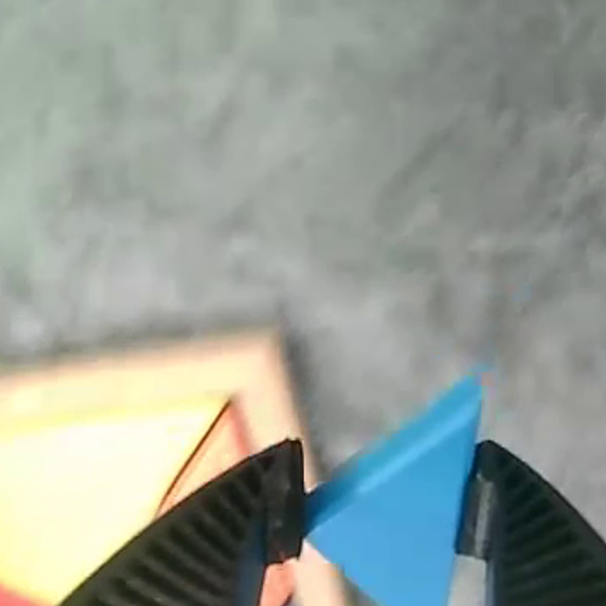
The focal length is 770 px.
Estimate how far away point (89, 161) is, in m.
0.140
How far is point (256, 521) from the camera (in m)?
0.107
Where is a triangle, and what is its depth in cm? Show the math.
Position in the image: (393, 514)
Edge pixels: (318, 486), (461, 512)
Size in pixels = sqrt((461 - 318)^2 + (512 - 486)^2) = 145 px
Physical size ≈ 2.3 cm
Distance = focal length * physical size / size in pixels = 770 * 2.3 / 145 = 12.2 cm
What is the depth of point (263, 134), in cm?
13.7
